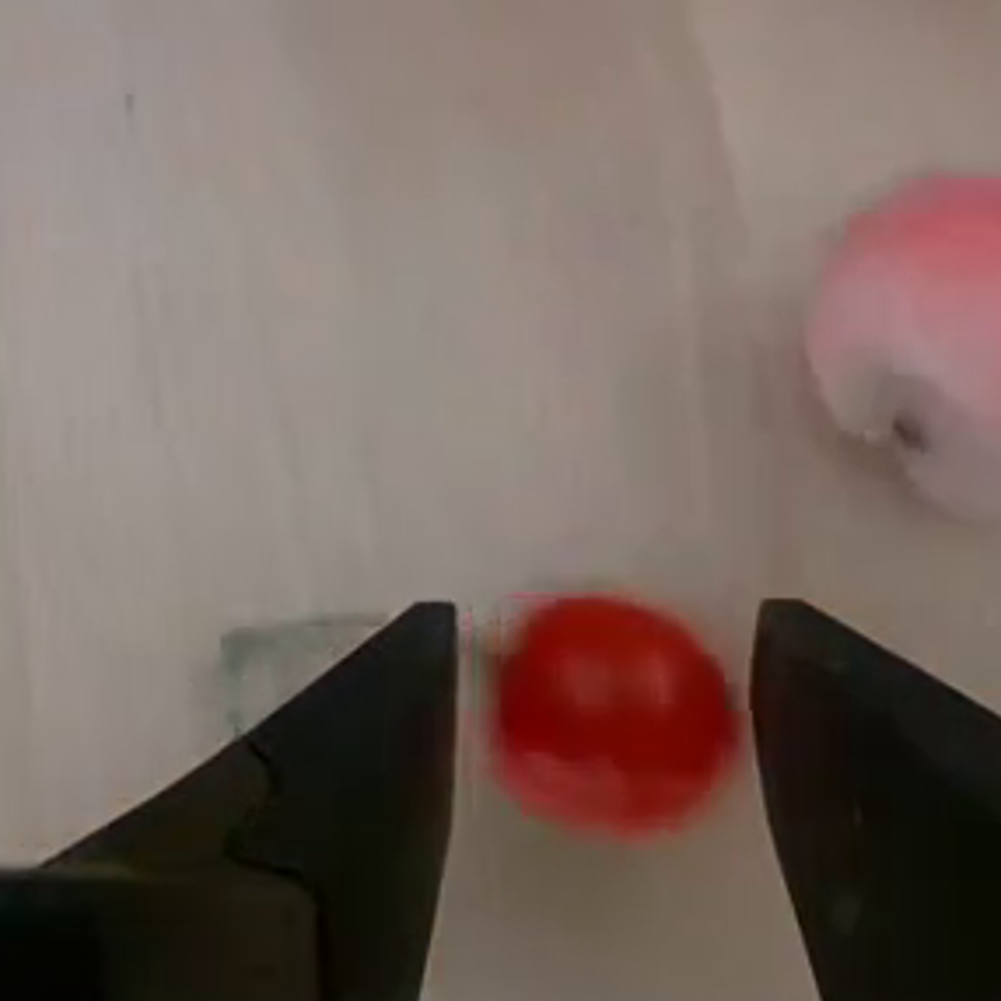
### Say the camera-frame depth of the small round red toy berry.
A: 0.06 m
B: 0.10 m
B

